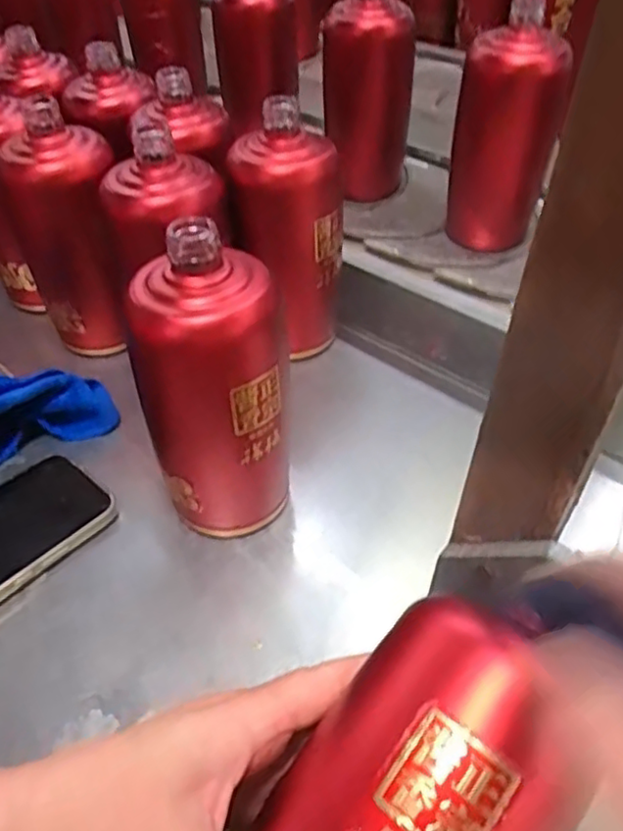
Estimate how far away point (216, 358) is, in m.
0.326
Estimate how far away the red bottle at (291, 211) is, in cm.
47.8
